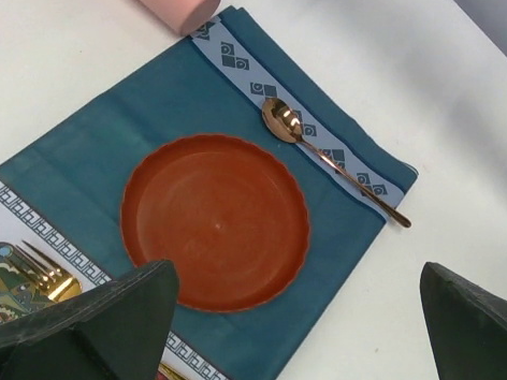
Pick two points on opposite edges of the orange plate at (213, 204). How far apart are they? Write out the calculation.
Physical size ≈ 17.8 cm
Edges: (144, 159), (289, 283)
Size in pixels = √((289 - 144)² + (283 - 159)²) = 191 px
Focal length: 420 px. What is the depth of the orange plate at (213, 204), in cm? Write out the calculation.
Depth = focal length · physical size / size in pixels = 420 · 17.8 / 191 = 39.1 cm
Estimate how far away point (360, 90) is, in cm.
53.1
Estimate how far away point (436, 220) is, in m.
0.523
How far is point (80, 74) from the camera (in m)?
0.396
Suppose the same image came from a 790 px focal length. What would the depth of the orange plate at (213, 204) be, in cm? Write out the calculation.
Depth = focal length · physical size / size in pixels = 790 · 17.8 / 191 = 73.6 cm
